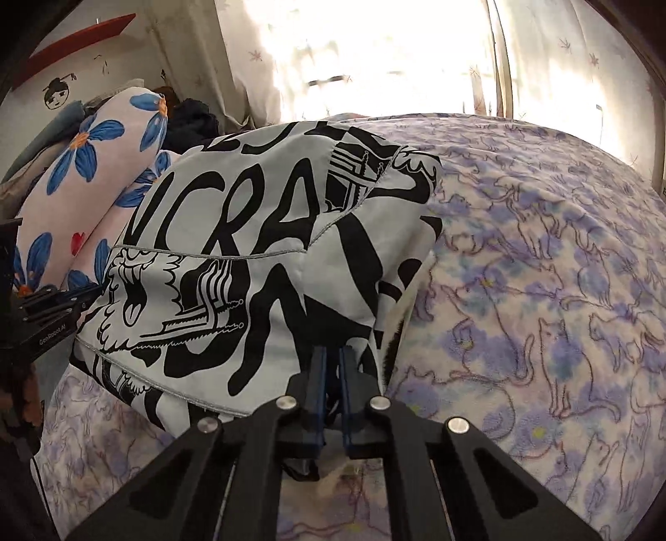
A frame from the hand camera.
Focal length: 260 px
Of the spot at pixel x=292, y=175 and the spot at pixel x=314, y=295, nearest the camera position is the spot at pixel x=314, y=295.
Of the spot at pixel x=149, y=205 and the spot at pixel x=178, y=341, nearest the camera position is the spot at pixel x=178, y=341.
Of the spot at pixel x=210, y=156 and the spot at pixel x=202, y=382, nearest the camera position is the spot at pixel x=202, y=382.
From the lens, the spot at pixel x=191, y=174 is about twenty-one centimetres away.
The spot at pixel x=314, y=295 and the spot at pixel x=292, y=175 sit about fourteen centimetres from each other.
